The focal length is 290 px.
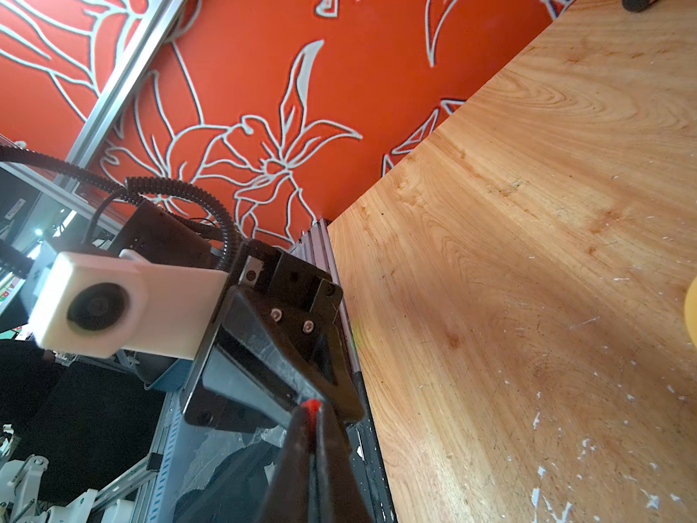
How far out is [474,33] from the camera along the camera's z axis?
526mm

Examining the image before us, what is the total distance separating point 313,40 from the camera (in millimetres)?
471

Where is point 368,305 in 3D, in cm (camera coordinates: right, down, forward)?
(2.5, 5.9, 43.2)

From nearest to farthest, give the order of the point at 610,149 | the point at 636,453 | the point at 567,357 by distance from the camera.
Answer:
the point at 636,453, the point at 567,357, the point at 610,149

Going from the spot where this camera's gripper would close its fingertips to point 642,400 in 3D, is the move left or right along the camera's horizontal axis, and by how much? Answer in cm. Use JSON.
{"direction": "right", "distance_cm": 20.6}

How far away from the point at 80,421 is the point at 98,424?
6.9 centimetres

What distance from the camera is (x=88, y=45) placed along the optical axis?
400 millimetres

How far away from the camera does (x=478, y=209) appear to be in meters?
0.396

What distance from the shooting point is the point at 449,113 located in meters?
0.596

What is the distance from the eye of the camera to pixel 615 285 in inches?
10.49

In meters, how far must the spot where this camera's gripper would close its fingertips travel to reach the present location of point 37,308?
0.114

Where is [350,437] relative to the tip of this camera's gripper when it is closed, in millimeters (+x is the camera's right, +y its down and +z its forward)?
(11, 139, 246)

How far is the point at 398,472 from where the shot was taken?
11.41 inches

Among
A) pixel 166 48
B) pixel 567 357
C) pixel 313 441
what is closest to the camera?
pixel 313 441

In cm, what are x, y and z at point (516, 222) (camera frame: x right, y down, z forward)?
(18.5, -4.1, 35.2)

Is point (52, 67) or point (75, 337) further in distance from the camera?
point (52, 67)

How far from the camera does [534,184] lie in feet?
1.194

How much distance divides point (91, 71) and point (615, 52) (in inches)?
28.86

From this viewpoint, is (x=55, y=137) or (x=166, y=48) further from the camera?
(x=55, y=137)

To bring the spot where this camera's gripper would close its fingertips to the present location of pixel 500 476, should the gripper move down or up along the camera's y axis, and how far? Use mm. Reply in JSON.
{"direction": "down", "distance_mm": 106}

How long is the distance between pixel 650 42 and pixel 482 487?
0.470 m

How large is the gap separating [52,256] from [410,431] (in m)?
0.312

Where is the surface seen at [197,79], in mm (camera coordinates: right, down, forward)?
(-256, -285, 460)

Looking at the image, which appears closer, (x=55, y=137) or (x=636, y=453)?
(x=636, y=453)

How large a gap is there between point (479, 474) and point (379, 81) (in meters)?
0.543

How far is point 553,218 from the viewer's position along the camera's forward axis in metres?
0.329

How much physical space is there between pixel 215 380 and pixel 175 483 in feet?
1.793
